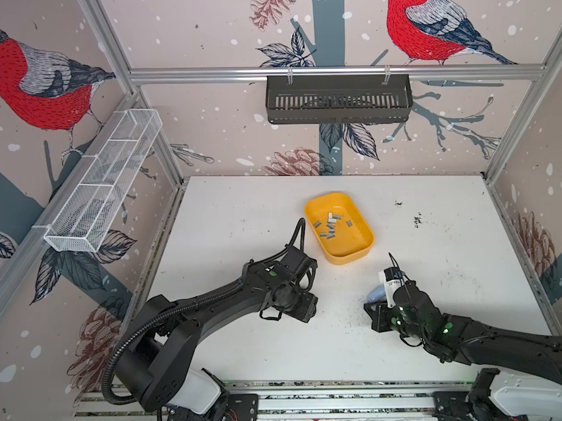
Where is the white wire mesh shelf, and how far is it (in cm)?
(80, 221), 71.6 cm
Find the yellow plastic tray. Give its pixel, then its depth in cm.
(341, 233), 107.6 cm
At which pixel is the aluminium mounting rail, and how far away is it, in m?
(340, 409), 0.764 m
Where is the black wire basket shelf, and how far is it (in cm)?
(302, 101), 108.0 cm
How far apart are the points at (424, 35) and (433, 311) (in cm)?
72.2
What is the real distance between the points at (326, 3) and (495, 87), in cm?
57.0
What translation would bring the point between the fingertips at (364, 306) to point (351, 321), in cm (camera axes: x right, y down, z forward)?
-3.3, 5.2, 3.3
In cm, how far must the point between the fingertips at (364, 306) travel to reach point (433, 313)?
22.8
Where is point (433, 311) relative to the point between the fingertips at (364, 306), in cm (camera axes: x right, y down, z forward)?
11.0, -4.8, -19.3
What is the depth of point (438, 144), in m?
1.178
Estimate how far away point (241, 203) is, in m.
1.168
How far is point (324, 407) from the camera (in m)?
0.766
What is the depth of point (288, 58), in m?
0.945
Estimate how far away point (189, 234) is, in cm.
108.3
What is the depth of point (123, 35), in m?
0.898
